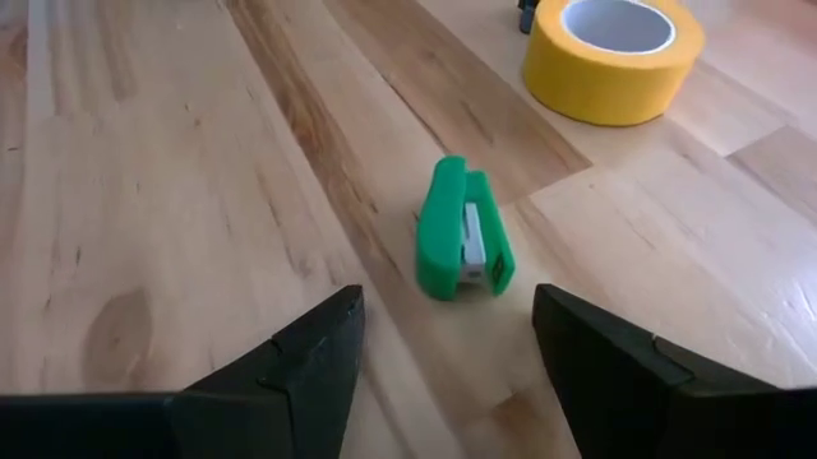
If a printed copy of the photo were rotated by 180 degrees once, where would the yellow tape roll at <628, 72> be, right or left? Left
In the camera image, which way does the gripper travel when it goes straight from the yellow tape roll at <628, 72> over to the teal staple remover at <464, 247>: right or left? Left
